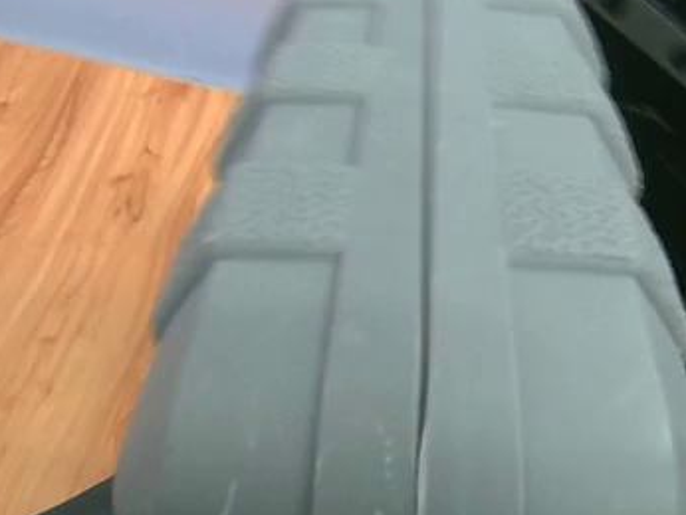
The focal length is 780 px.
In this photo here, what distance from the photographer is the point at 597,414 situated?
2.67 inches

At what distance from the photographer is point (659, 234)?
0.174m

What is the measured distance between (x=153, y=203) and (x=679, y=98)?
514 millimetres

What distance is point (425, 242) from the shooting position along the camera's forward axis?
0.084 meters

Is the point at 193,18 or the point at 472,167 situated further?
the point at 193,18

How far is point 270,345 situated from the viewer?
74mm

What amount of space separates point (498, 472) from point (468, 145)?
46mm

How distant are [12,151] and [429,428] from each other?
633 mm

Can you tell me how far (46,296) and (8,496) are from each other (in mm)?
147

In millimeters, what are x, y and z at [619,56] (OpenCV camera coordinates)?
(59, -43, 163)

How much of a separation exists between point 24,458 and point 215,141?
31.9cm

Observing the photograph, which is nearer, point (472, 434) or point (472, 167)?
point (472, 434)

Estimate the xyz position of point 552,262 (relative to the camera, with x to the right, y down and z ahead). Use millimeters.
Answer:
(22, 1, 81)

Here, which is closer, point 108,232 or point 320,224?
point 320,224

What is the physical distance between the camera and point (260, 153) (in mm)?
96

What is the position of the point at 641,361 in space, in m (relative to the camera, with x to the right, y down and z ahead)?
(0.029, 0.010, 0.072)

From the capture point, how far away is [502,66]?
0.108m

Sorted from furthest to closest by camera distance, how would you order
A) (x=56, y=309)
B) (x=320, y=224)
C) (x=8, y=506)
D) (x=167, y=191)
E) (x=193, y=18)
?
(x=193, y=18), (x=167, y=191), (x=56, y=309), (x=8, y=506), (x=320, y=224)

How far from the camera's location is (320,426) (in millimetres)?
67

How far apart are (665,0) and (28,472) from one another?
0.431 meters

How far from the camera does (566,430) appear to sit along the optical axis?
0.218ft

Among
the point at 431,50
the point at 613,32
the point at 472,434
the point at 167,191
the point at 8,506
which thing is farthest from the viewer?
the point at 167,191

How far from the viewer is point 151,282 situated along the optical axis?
0.572 metres
